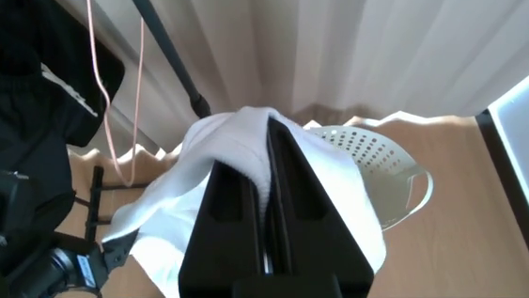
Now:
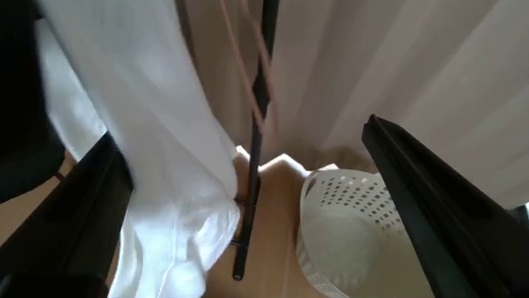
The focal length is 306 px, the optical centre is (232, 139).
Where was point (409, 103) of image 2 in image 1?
[347, 58]
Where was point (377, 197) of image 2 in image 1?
[350, 142]
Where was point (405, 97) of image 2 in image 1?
[342, 53]
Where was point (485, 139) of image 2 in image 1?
[426, 66]
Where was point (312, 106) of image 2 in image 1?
[269, 81]
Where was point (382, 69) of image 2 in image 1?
[312, 37]
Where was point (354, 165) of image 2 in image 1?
[328, 117]
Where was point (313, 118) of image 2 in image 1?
[275, 91]
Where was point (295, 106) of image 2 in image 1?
[256, 85]
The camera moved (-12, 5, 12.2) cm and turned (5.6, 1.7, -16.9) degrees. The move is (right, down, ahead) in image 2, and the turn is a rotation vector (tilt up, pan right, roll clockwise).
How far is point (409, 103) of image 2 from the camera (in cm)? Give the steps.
Same point in image 1: (347, 58)
Lens distortion: small
With the camera's turn undone = (347, 58) rotated by (-5.6, -1.7, 16.9) degrees = (349, 124)
Shift in x = 349 − 409 = -60 px
Pixels from centre = 349 − 232 = 117 px
Depth = (focal length × move right − pixels from centre × move ahead) / shift = (306 × (-12) − 117 × 12.2) / (-60) = (-3672 − 1427.4) / (-60) = -5099.4 / (-60) = 85.0 cm
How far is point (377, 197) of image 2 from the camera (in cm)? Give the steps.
Same point in image 1: (350, 142)
Lens distortion: small
With the camera's turn undone = (350, 142) rotated by (-5.6, -1.7, 16.9) degrees = (331, 204)
Shift in x = 331 − 377 = -46 px
Pixels from centre = 331 − 232 = 99 px
Depth = (focal length × move right − pixels from centre × move ahead) / shift = (306 × (-12) − 99 × 12.2) / (-46) = (-3672 − 1207.8) / (-46) = -4879.8 / (-46) = 106.1 cm
